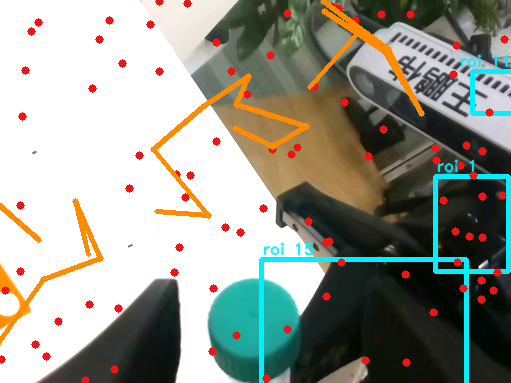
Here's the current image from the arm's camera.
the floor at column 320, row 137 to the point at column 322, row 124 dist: 18.2 cm
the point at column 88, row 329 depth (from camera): 39.8 cm
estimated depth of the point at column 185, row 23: 98.9 cm
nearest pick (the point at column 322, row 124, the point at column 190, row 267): The point at column 190, row 267
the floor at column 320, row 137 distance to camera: 294.3 cm
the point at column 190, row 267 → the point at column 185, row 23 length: 63.2 cm
